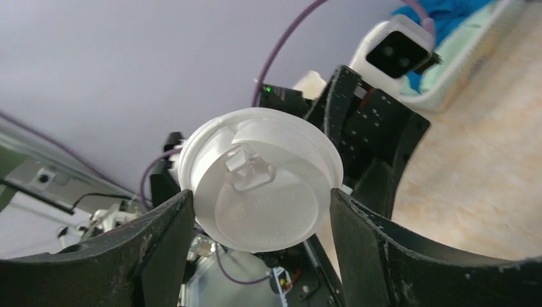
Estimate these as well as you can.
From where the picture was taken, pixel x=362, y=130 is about ten inches away.
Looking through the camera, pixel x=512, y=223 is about sixteen inches away.
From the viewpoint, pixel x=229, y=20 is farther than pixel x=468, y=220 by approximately eight inches.
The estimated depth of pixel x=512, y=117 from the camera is twenty inches.
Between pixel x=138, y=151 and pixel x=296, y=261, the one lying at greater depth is pixel x=138, y=151.
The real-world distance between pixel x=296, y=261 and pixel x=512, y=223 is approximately seventeen inches.
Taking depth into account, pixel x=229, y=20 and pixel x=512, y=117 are twenty-five inches apart.
